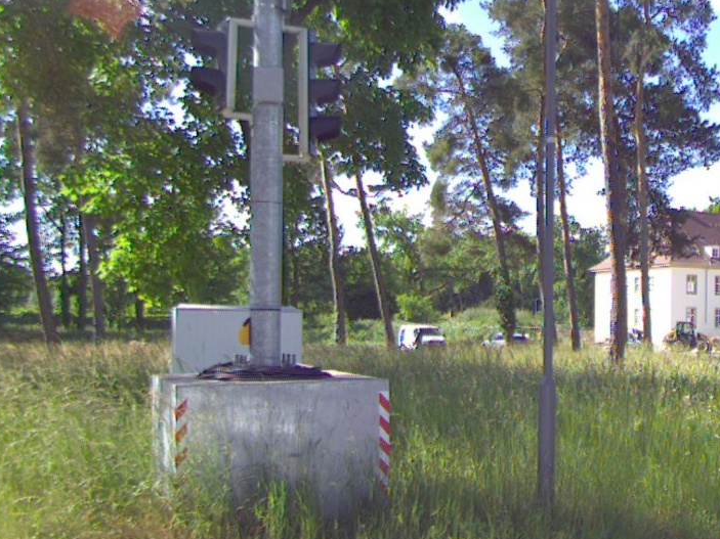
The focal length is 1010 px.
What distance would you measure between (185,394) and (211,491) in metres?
0.62

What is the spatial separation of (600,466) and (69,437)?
3.61 metres

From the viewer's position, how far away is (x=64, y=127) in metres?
10.8

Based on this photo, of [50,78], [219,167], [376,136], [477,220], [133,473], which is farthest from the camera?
[477,220]

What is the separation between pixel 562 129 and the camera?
5181 cm

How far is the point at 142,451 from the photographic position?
6.19 metres

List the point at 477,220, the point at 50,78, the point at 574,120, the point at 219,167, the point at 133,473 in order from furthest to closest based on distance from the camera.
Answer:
1. the point at 477,220
2. the point at 574,120
3. the point at 219,167
4. the point at 50,78
5. the point at 133,473

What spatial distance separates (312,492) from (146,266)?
15.3 metres

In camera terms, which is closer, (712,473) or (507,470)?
(507,470)

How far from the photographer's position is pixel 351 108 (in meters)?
20.6

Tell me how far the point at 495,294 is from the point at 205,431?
51.7m

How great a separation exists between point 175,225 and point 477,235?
147 feet

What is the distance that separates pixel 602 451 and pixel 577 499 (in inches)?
29.3

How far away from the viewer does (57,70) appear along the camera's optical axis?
10575 mm

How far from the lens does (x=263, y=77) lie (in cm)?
719

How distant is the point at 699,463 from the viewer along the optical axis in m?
7.20

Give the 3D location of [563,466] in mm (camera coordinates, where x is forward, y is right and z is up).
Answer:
(6642, 1382, -1280)

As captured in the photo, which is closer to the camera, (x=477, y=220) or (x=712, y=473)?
(x=712, y=473)

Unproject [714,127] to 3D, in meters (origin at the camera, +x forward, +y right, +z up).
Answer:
(54.70, 19.81, 7.65)

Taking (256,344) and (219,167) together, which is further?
(219,167)

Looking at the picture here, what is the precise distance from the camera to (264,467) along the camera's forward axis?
6.43 metres

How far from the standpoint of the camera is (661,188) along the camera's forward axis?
187 feet

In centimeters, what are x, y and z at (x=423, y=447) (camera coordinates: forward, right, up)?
(798, 51, -137)
